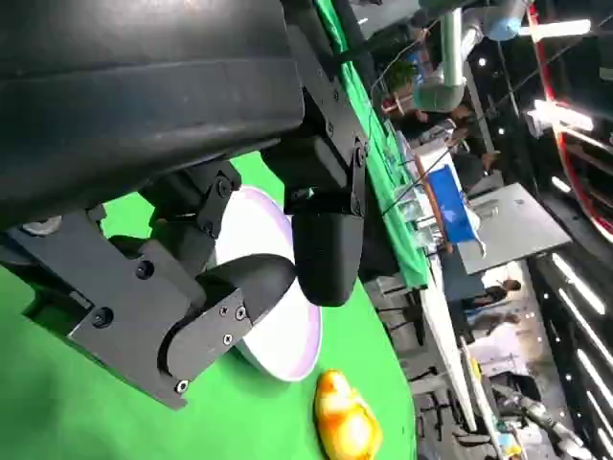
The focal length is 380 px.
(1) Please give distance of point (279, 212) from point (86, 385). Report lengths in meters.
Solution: ~0.301 meters
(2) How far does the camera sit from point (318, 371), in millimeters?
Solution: ~442 millimeters
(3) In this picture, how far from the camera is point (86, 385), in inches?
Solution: ~7.5 inches
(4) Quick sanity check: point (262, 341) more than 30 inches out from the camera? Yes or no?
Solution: no
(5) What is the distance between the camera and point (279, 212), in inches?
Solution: ~18.3 inches
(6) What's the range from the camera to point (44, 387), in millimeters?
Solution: ~173 millimeters
